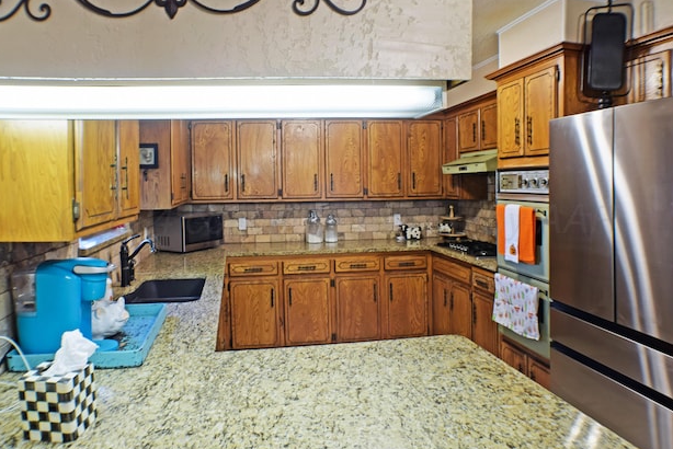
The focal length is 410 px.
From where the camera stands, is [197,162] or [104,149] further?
[197,162]

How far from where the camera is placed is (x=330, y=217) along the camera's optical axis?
4.28 m

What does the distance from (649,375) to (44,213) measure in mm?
2383

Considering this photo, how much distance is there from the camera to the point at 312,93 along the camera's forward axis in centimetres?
69

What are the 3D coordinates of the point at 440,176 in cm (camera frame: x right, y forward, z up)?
(107, 429, 49)

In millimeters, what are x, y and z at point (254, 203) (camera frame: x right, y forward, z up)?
(-840, 4263, 220)

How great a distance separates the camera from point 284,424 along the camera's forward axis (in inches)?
38.6

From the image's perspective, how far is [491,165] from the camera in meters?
3.13

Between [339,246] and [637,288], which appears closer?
[637,288]

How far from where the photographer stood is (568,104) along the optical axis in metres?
2.42

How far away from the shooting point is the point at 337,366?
1.30 m

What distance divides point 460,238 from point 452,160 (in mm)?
819

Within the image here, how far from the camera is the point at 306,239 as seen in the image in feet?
14.4

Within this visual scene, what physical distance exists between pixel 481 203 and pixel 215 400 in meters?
3.50

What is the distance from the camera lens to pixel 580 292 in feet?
7.05

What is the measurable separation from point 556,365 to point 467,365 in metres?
1.39

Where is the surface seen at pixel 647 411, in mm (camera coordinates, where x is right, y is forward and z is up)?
(1346, 1793, -809)

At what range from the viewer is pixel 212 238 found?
4.02 m

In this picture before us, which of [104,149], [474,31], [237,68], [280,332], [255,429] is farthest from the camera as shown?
[280,332]

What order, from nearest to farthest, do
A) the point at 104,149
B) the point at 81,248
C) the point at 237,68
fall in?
1. the point at 237,68
2. the point at 104,149
3. the point at 81,248

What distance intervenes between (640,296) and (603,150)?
0.70 meters

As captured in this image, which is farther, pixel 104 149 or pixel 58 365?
pixel 104 149

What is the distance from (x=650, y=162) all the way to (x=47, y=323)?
2.40 m
